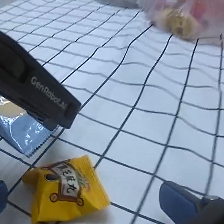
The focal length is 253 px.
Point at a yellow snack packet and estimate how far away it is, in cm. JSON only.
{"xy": [69, 192], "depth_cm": 16.4}
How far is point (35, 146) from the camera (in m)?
0.225
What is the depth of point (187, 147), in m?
0.220
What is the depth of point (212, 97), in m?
0.276
